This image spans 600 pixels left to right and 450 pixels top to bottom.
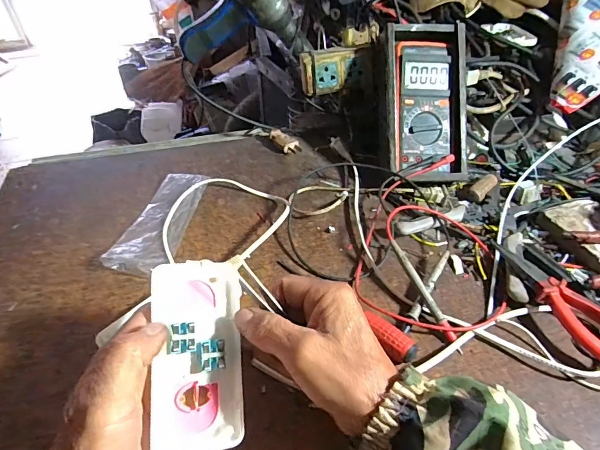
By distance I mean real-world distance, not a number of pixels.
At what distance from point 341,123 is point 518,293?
36.6cm

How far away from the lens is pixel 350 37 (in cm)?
56.6

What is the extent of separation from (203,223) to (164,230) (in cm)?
4.6

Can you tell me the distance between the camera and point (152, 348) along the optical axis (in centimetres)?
23.8

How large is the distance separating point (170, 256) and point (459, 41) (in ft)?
1.477

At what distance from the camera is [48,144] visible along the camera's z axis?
232.3 centimetres

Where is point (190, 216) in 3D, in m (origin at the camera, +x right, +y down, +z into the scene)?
(-0.135, -0.011, 0.493)

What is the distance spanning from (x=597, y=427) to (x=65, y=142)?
2.670 meters

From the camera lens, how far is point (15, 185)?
0.535 m

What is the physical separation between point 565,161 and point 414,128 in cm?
25.8

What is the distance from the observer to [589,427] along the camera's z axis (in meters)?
0.309

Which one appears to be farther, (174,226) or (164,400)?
(174,226)

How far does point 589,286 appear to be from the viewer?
0.386 m

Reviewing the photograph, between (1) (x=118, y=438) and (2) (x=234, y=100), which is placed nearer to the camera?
(1) (x=118, y=438)

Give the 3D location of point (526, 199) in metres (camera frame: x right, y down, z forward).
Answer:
(0.306, -0.035, 0.518)

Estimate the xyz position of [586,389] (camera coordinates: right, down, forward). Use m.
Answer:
(0.250, 0.144, 0.332)

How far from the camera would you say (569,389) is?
1.090ft

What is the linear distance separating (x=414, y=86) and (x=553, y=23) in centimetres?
32.1

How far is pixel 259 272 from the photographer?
1.403 feet

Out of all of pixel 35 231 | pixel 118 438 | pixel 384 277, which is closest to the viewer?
pixel 118 438

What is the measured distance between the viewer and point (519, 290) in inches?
15.17

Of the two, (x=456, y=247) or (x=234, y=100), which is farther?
(x=234, y=100)

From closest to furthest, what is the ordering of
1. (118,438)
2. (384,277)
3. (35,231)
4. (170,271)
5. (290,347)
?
(118,438)
(290,347)
(170,271)
(384,277)
(35,231)
